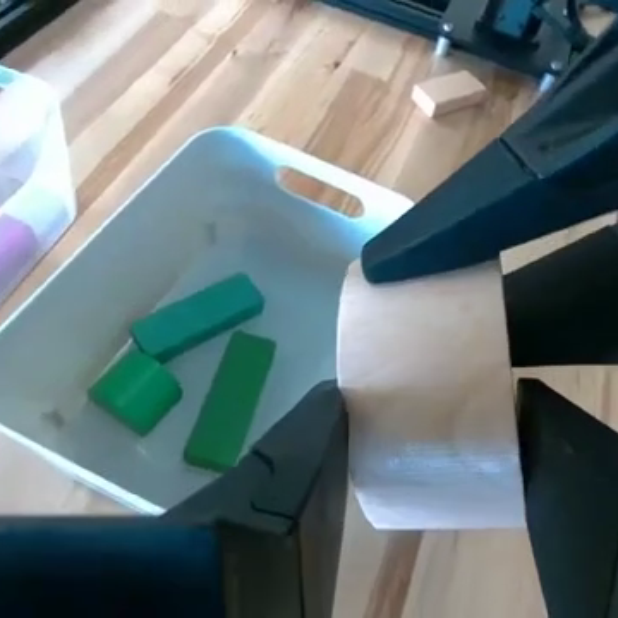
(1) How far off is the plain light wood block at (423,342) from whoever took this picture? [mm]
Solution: ~98 millimetres
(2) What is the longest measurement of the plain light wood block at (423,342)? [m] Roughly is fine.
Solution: ~0.05 metres
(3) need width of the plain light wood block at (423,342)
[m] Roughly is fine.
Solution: ~0.03 metres
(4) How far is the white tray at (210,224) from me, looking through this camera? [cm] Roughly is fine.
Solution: ~35 centimetres
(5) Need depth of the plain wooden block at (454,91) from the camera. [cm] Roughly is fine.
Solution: ~49 centimetres
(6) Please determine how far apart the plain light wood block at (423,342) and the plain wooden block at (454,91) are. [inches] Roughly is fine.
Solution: ~17 inches
